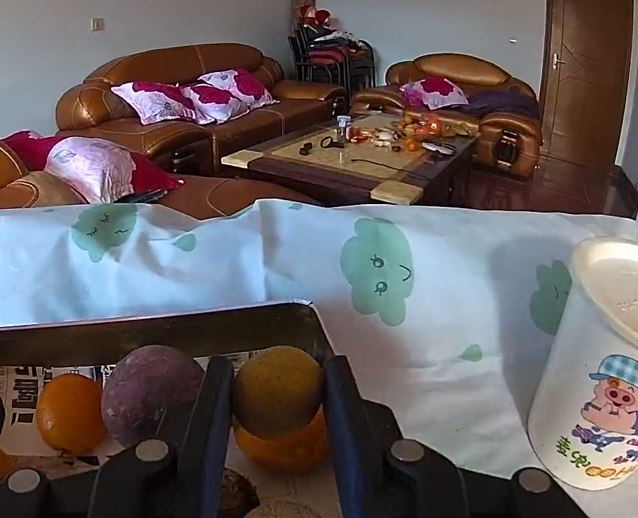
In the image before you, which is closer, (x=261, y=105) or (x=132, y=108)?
(x=132, y=108)

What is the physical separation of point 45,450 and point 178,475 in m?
0.153

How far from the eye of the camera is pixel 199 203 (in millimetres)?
1373

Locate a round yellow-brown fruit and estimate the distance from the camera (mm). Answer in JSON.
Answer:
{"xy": [278, 392], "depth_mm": 107}

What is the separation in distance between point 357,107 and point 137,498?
3525 mm

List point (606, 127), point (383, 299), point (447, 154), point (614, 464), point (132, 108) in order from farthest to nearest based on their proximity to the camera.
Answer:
point (606, 127), point (132, 108), point (447, 154), point (383, 299), point (614, 464)

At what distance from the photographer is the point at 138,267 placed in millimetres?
233

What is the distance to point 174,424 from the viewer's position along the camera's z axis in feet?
0.284

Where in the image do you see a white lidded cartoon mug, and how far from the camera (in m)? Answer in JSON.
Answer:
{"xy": [631, 371], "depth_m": 0.126}

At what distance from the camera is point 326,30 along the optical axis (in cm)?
369.2

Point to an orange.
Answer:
(280, 448)

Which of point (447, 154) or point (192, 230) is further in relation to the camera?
point (447, 154)

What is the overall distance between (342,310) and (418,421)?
76 millimetres

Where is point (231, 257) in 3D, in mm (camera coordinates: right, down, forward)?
(-51, -1, 244)

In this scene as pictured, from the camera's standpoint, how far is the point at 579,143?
3527mm

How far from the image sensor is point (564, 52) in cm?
322.0

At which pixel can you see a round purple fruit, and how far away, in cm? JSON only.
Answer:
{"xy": [151, 396], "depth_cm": 15.6}

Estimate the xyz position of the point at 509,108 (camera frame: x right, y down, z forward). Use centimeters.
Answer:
(156.0, -119.4, 305.0)

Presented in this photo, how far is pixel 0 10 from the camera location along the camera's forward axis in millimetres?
1587

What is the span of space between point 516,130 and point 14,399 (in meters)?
3.289

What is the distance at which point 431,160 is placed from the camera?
5.685ft
